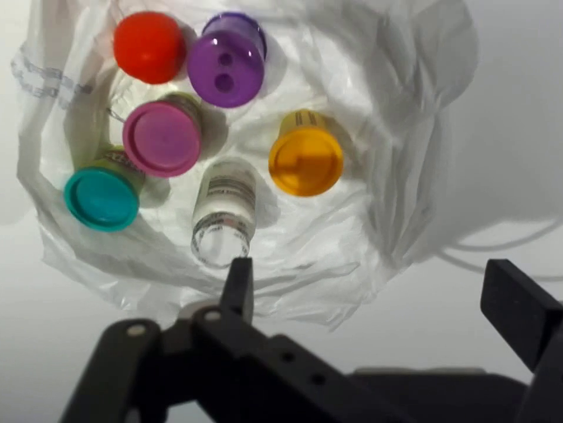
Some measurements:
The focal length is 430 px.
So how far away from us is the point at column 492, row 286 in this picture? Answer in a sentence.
From the lens, the point at column 492, row 286 is about 151 mm away.
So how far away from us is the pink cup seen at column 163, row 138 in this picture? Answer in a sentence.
From the lens, the pink cup seen at column 163, row 138 is about 284 mm away.
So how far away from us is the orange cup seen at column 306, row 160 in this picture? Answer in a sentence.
From the lens, the orange cup seen at column 306, row 160 is about 296 mm away.
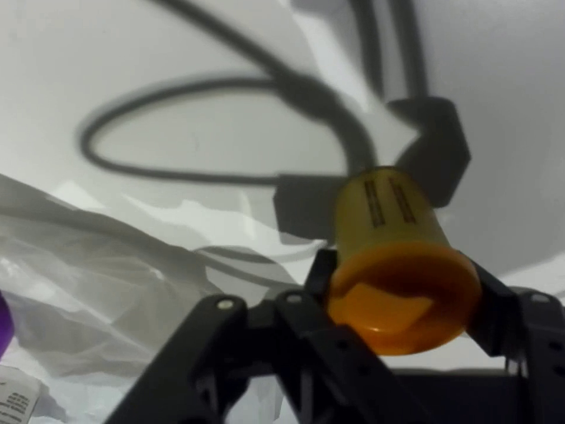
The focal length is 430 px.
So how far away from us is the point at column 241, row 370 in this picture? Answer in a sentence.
From the lens, the point at column 241, row 370 is about 116 mm away.
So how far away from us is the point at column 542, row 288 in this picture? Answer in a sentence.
From the lens, the point at column 542, row 288 is about 221 mm away.
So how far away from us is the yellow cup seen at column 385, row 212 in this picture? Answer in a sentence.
From the lens, the yellow cup seen at column 385, row 212 is about 147 mm away.
